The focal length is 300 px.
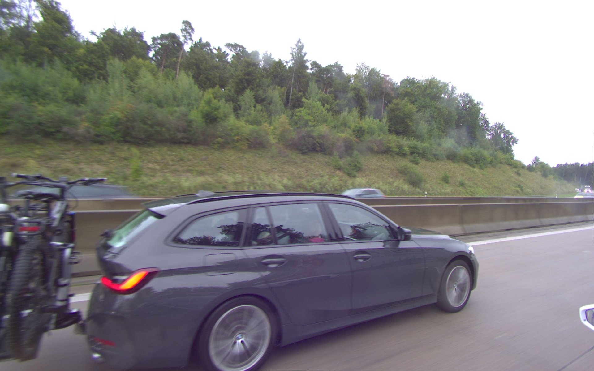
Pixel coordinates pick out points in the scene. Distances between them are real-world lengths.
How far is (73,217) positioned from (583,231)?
1528 centimetres

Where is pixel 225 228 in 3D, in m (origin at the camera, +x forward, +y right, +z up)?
(2.49, -0.60, -0.32)

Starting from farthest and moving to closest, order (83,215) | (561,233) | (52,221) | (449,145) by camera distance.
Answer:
(449,145) → (561,233) → (52,221) → (83,215)

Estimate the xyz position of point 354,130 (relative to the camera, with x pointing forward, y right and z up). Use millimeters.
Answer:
(49257, 8981, 8901)

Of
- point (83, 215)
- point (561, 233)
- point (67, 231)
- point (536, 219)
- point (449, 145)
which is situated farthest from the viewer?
point (449, 145)

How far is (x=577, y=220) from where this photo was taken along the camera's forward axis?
15244 millimetres

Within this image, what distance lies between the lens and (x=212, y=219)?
2388mm

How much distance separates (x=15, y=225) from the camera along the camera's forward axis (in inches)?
87.1

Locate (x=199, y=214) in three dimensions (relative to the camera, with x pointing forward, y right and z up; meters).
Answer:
(2.41, -0.79, -0.20)

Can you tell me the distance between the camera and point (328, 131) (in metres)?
43.3

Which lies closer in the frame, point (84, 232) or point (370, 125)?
point (84, 232)

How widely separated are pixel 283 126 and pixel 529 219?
3196 centimetres

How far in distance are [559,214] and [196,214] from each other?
1865 cm

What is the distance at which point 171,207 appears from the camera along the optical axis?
2.36 meters

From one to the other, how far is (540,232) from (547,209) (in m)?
4.79

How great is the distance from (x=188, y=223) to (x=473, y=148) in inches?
3277

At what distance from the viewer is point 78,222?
79.0 inches

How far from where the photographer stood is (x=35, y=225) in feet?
7.30

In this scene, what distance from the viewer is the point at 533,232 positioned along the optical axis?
426 inches

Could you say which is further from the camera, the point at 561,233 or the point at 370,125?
the point at 370,125

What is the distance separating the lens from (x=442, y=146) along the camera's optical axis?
67084mm

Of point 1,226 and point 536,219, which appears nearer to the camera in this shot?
point 1,226

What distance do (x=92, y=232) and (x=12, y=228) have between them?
0.97 m
